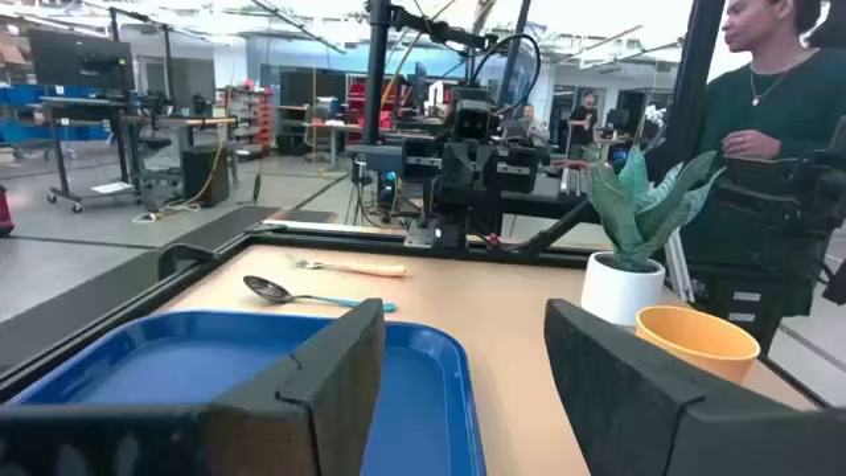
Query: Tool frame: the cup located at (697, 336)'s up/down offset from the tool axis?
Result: Down: 141mm
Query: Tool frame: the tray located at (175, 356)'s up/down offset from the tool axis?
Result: Down: 211mm
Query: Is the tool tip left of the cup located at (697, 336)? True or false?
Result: True
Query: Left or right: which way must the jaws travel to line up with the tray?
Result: Left
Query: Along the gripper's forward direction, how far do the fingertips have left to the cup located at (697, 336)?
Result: About 213mm
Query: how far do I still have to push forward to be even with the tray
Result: About 282mm
